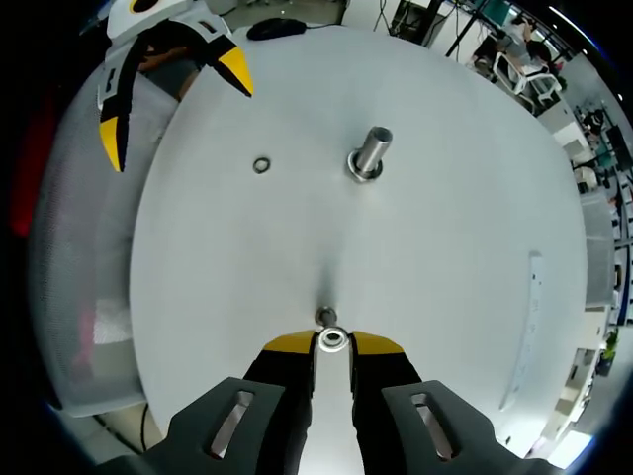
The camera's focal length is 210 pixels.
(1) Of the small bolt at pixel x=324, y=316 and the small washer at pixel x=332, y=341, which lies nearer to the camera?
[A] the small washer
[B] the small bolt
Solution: A
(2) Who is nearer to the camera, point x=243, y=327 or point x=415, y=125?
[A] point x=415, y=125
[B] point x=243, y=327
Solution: B
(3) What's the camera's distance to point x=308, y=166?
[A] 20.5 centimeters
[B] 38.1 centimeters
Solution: A
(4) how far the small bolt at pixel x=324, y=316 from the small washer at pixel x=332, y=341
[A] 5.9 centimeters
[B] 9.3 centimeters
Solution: A
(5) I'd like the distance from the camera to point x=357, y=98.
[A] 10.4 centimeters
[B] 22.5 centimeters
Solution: B
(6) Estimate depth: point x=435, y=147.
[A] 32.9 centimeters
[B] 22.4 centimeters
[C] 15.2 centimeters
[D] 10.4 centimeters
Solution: B
